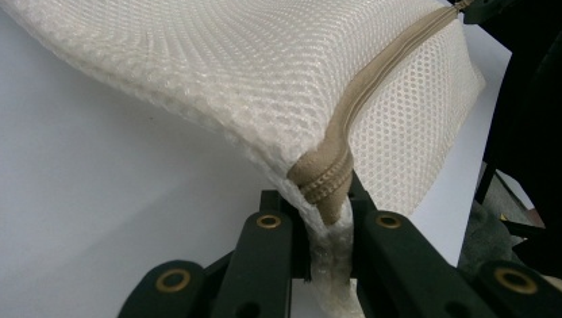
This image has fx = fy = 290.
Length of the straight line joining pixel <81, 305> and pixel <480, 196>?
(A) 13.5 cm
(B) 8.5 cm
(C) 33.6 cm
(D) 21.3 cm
C
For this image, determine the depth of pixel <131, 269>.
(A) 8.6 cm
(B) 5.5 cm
A
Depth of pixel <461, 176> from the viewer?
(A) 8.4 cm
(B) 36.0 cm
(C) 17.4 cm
C
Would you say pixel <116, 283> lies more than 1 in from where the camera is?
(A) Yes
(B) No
A
